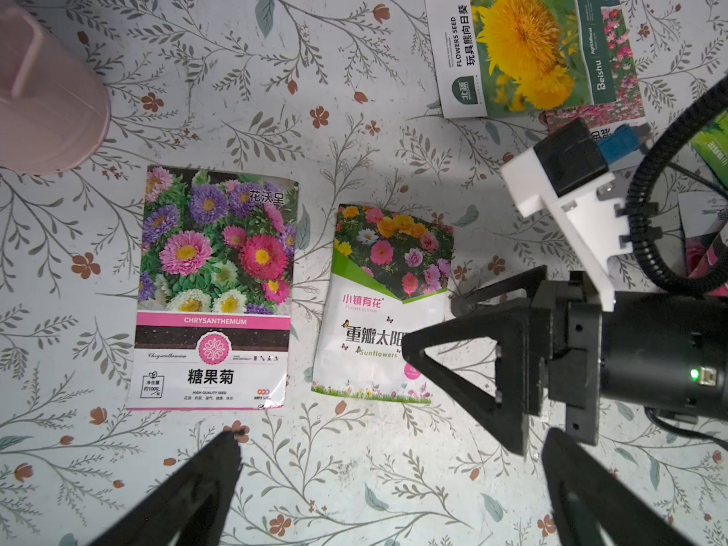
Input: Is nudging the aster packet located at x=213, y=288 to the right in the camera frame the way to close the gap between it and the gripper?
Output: yes
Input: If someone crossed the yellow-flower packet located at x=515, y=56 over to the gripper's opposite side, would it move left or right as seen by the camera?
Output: left
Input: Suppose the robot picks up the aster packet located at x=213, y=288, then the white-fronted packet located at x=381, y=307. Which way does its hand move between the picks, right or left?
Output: right
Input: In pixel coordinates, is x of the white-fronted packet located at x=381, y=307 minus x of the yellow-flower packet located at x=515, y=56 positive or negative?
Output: negative
